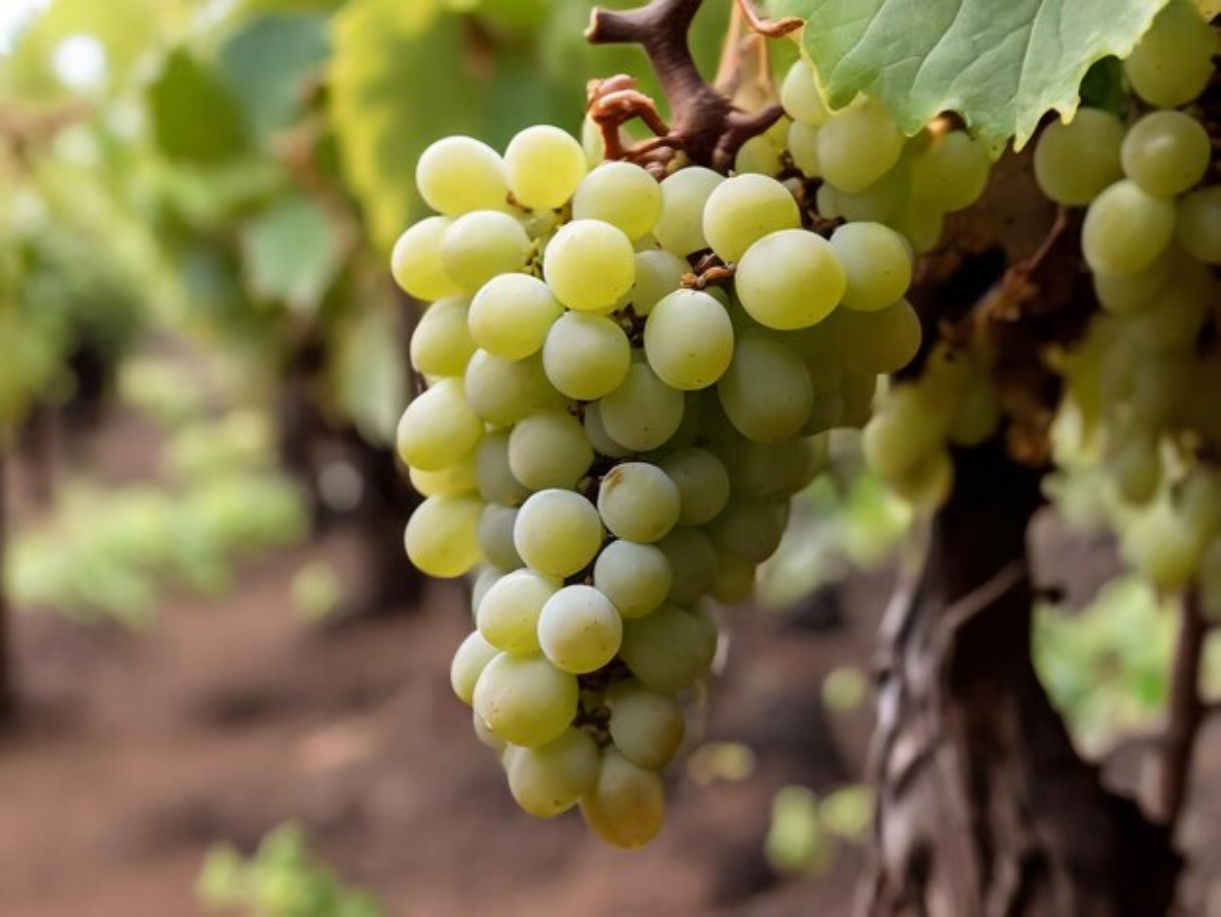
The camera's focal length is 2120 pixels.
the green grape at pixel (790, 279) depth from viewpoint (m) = 0.420
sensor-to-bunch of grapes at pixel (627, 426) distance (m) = 0.431
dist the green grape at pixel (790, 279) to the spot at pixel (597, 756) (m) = 0.107
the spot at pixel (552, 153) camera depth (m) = 0.440
